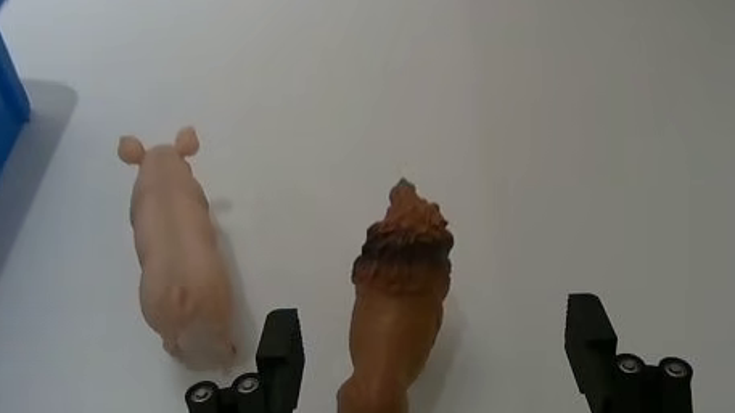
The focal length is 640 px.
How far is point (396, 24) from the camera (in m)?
0.408
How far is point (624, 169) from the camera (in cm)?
33.8
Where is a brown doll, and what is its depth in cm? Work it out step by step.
Location: (402, 269)
Edge pixels: (353, 318), (438, 327)
Span in pixels = √((438 − 353)² + (327 − 318)²) = 85 px
Physical span ≈ 2.8 cm
Distance = focal length × physical span ÷ span in pixels = 640 × 2.8 ÷ 85 = 21.1 cm
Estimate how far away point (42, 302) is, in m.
0.249
